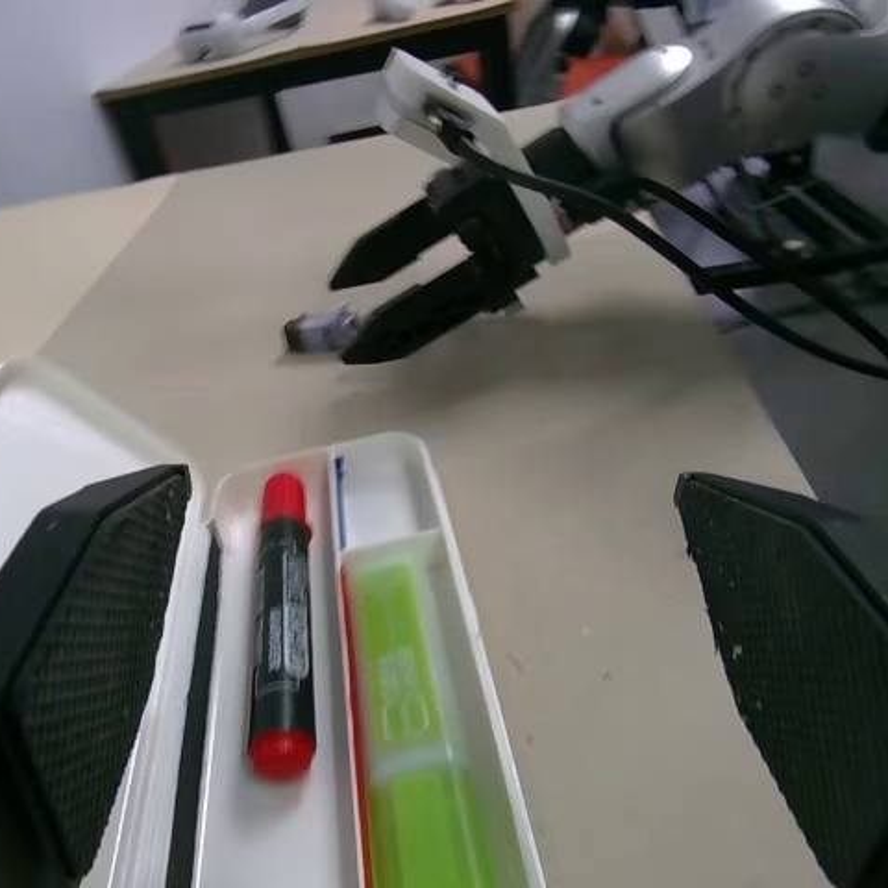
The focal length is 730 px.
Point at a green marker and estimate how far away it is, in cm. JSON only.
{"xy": [420, 800], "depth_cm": 17.9}
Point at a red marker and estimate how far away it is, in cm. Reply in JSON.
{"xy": [282, 739], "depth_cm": 19.8}
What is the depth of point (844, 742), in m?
0.067
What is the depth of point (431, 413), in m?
0.333
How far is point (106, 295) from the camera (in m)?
0.555
